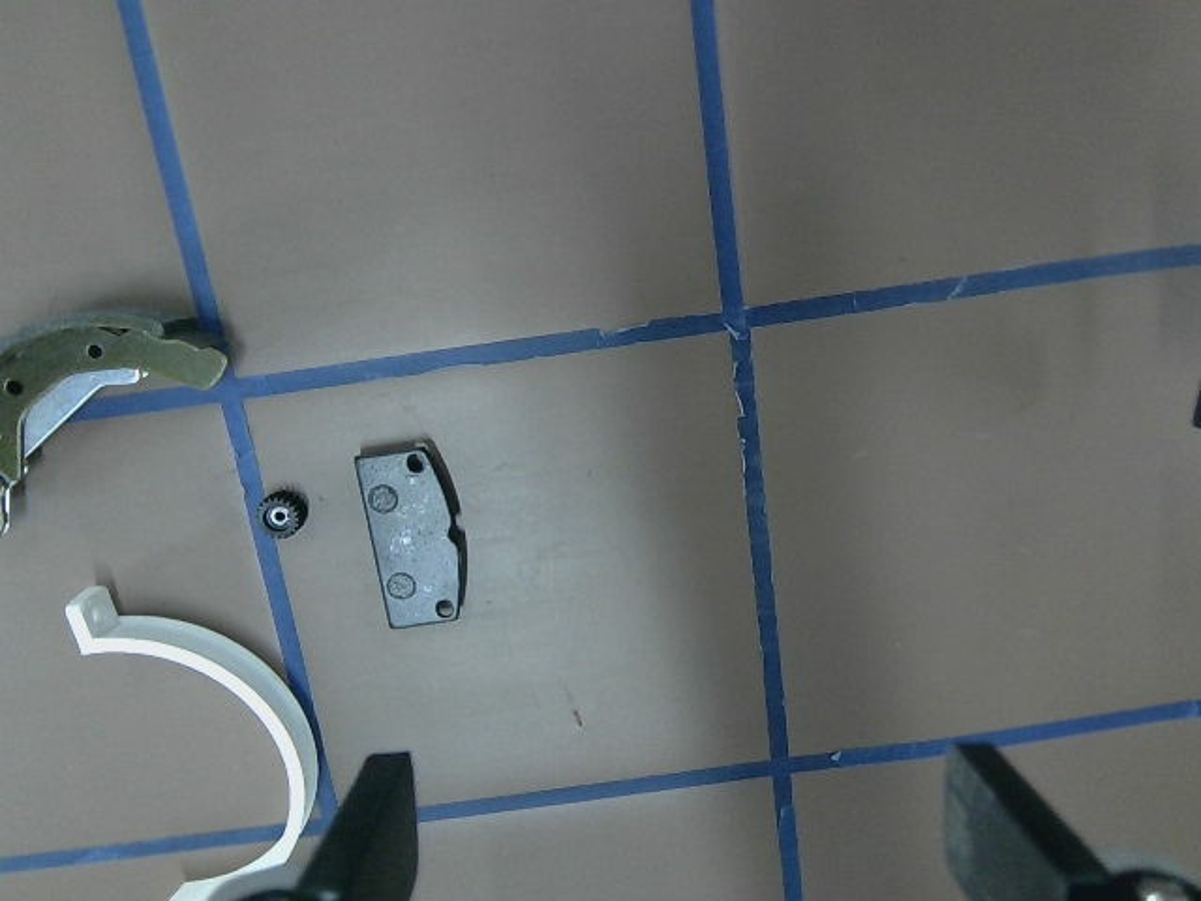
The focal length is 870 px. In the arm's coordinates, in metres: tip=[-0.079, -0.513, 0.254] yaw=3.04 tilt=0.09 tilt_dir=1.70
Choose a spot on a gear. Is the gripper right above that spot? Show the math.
Gear: at (286, 507)
Where the gripper would land: (623, 466)
Offset right in the image ≈ -0.160 m
Offset up in the image ≈ -0.014 m
Image right, in the arm's axes = (cos(yaw), sin(yaw)) = (cos(3.04), sin(3.04)) = (-0.995, 0.101)
Image up, in the arm's axes = (-sin(yaw), cos(yaw)) = (-0.101, -0.995)
Move = offset right · image right + offset up · image up = -0.160 · (-0.995, 0.101) + (-0.014) · (-0.101, -0.995) = (0.161, -0.002) m
Target = tip + move = (-0.079, -0.513) + (0.161, -0.002) = (0.082, -0.515) m
Length of the move = √(0.161² + (-0.002)²) = 0.161 m
Lined up (within 0.02 m)? 0.161 ≥ 0.02, so no
